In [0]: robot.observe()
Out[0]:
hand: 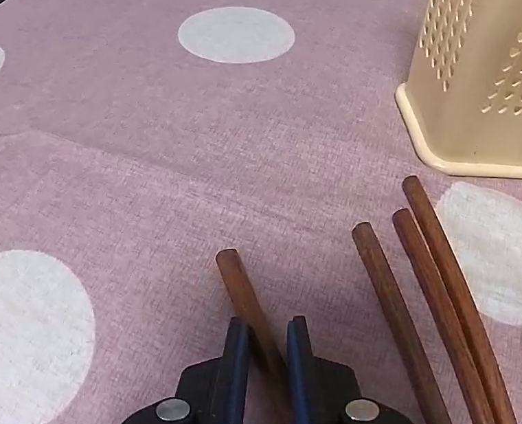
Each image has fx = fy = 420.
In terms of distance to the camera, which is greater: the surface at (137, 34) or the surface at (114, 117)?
surface at (137, 34)
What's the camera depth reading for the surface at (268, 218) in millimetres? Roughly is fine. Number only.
156
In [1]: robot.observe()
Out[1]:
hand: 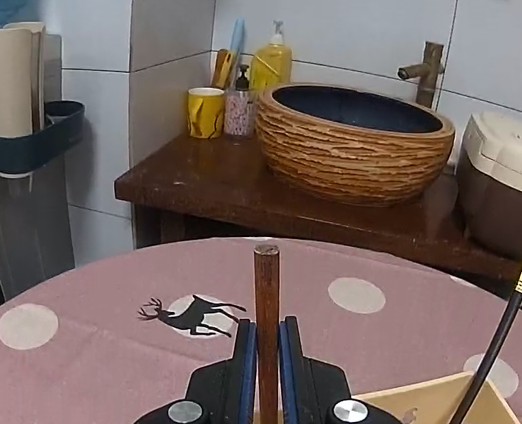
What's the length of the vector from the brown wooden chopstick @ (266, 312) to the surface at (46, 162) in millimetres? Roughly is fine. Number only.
615
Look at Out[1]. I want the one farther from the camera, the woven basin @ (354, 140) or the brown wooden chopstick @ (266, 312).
woven basin
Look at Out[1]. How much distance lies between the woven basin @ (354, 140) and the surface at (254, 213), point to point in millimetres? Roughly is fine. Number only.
193
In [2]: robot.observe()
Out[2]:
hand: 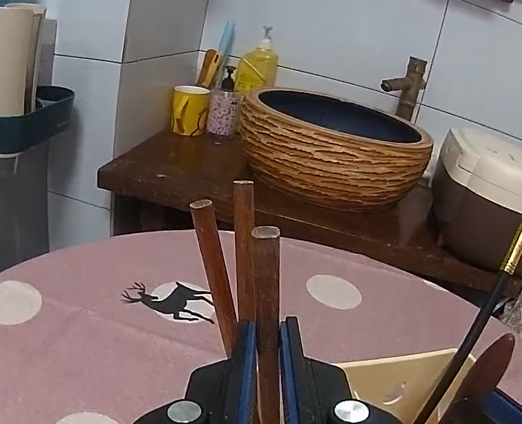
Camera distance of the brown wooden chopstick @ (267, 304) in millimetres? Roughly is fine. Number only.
116
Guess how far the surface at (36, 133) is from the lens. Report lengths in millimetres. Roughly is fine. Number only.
602
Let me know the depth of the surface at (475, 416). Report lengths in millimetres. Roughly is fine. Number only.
145
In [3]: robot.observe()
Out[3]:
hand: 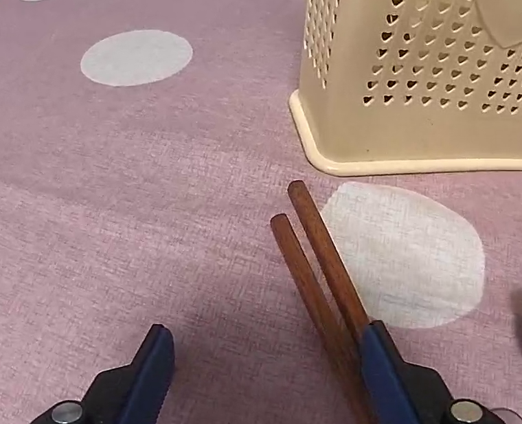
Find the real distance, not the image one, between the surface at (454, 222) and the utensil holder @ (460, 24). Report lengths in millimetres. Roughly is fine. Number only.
81
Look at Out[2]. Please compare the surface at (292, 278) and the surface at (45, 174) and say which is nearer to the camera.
surface at (292, 278)
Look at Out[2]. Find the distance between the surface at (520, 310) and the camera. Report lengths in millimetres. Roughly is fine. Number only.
652
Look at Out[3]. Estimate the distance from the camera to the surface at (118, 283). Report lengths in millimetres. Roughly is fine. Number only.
138
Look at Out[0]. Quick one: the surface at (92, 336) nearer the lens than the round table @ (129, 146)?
Yes.
